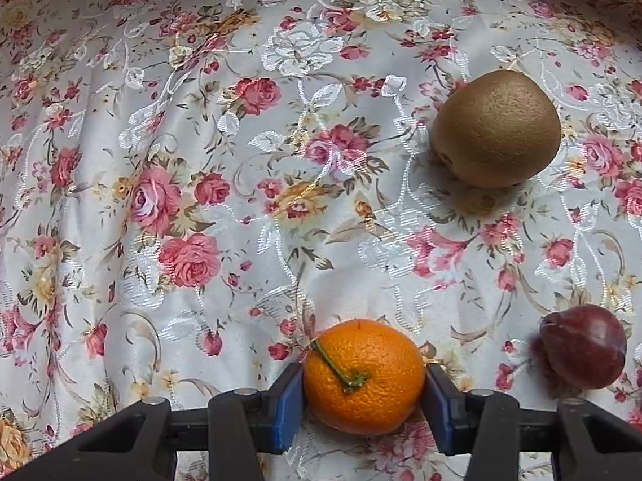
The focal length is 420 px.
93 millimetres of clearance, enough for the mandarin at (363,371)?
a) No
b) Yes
b
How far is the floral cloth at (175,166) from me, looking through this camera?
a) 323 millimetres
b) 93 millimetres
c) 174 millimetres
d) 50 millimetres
c
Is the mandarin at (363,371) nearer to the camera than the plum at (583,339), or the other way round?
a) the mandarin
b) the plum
a
